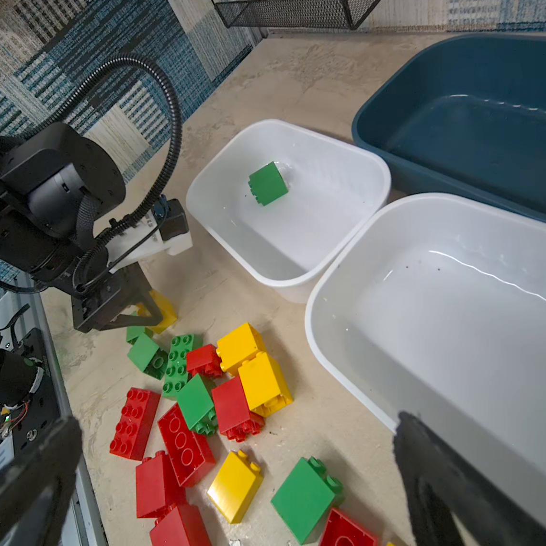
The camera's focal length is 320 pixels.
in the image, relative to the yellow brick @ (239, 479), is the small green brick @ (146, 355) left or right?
left
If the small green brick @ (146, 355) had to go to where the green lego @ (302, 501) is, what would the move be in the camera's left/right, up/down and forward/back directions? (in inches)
6.1 right, 2.2 down, 5.7 back
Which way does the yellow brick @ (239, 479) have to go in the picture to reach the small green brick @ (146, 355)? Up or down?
up
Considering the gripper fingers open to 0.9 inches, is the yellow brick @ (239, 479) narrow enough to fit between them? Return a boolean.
False
